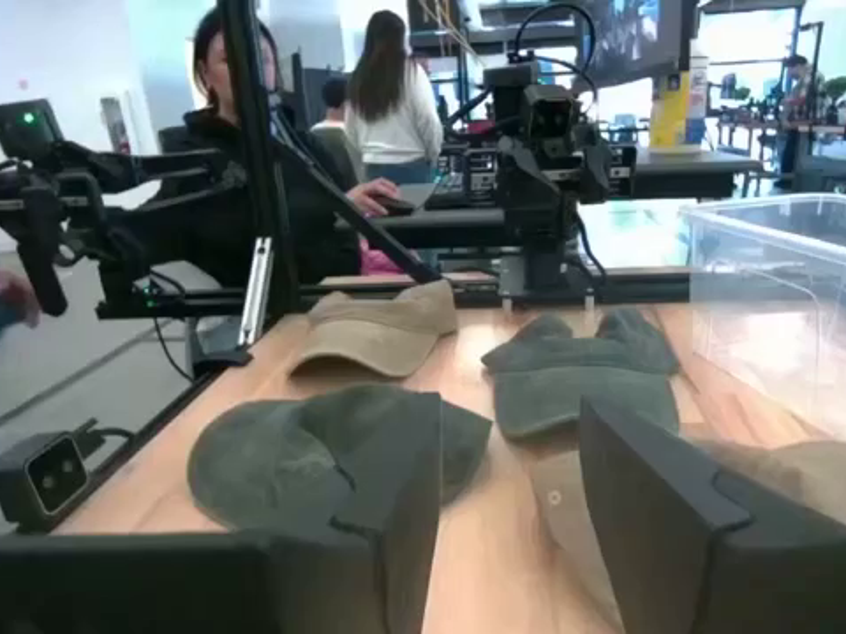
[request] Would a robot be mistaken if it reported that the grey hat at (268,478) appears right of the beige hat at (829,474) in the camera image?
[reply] yes
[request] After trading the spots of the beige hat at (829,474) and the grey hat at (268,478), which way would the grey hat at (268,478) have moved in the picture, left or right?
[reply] right
